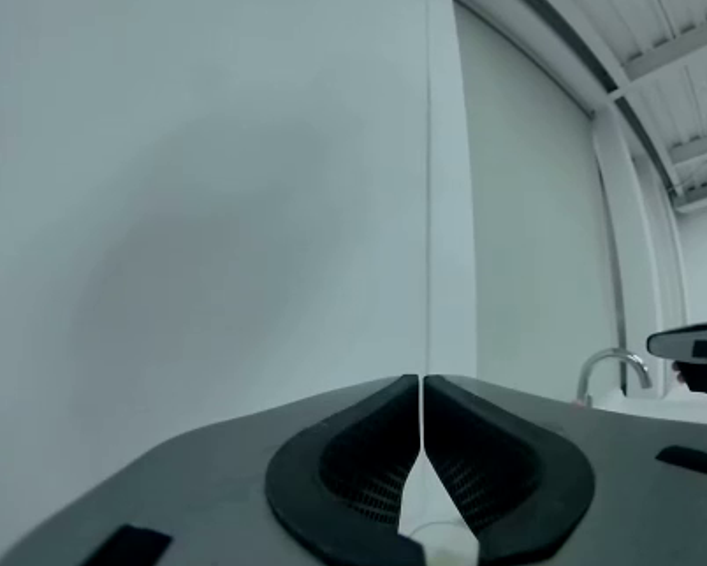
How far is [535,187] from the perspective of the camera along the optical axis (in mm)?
796

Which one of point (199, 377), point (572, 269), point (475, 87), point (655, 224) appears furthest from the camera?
point (655, 224)

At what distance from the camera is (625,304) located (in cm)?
110.1

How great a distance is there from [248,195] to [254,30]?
272 mm

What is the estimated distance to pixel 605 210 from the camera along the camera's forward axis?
1118mm

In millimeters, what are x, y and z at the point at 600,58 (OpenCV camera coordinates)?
(1529, -1440, 863)

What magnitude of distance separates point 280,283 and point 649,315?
1.92 meters

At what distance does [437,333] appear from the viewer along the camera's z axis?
0.36 m

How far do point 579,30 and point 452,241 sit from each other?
1.82 meters

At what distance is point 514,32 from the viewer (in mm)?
881

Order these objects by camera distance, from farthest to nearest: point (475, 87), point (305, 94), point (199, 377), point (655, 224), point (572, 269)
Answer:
point (655, 224) → point (572, 269) → point (475, 87) → point (305, 94) → point (199, 377)

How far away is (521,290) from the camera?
69.5cm

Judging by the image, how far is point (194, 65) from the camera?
10.48 inches

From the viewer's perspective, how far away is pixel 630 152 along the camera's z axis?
4.812ft

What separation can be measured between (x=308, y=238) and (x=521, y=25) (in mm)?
1670

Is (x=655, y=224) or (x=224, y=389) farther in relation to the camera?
(x=655, y=224)

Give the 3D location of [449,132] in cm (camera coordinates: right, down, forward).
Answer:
(16.3, -26.9, 40.3)

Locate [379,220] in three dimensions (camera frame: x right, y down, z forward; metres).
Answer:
(0.032, -0.082, 0.340)

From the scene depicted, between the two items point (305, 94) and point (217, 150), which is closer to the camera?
point (217, 150)

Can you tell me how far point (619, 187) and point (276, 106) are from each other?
2030 millimetres

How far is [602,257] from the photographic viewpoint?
1001mm

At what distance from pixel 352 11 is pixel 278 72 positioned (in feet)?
0.79

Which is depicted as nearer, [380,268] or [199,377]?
[199,377]
